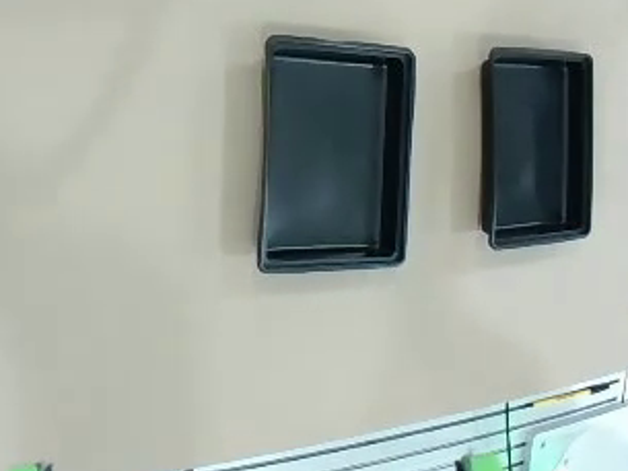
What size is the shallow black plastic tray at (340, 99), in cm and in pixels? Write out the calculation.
Real size ≈ 18.8 cm
Edges: (332, 268), (340, 44)
Size in the image = sqrt((340 - 332)^2 + (268 - 44)^2) = 224 px
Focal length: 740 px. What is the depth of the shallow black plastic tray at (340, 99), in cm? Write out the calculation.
Depth = focal length * real size / size in the image = 740 * 18.8 / 224 = 62.1 cm
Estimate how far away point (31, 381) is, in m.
0.573
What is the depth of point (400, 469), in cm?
89.3
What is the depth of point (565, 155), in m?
0.726
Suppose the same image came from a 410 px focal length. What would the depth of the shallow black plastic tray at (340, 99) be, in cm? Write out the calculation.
Depth = focal length * real size / size in the image = 410 * 18.8 / 224 = 34.4 cm
